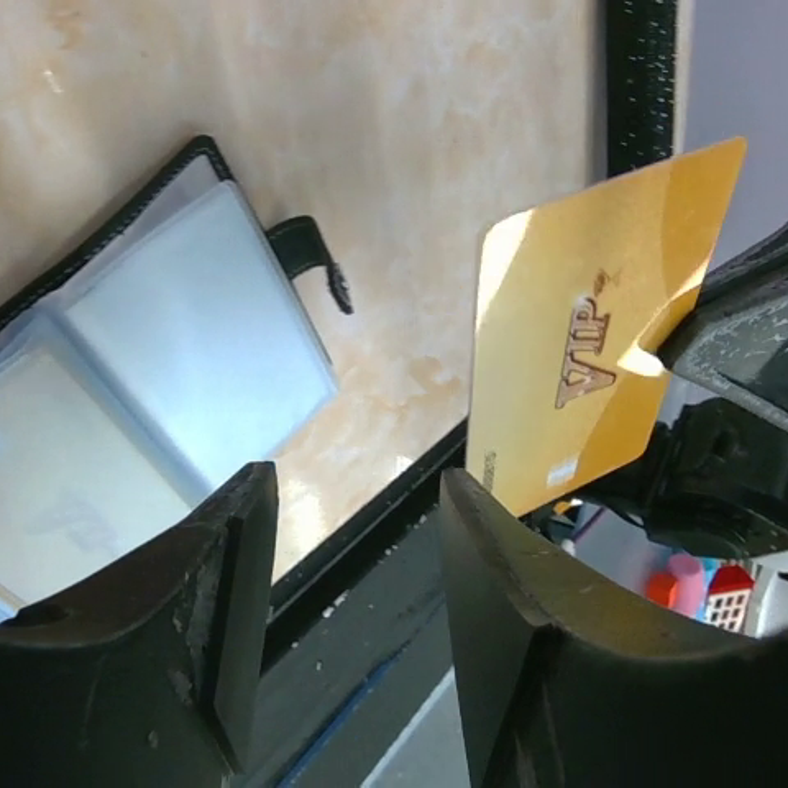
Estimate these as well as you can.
- Approach-axis distance from fingertips to the gold card at [595, 261], please. Measure in millimetres. Answer in JSON.
- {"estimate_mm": 16}
- pointing line of jaws within 30 mm of the gold card at [595, 261]
Answer in JSON.
- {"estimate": false}
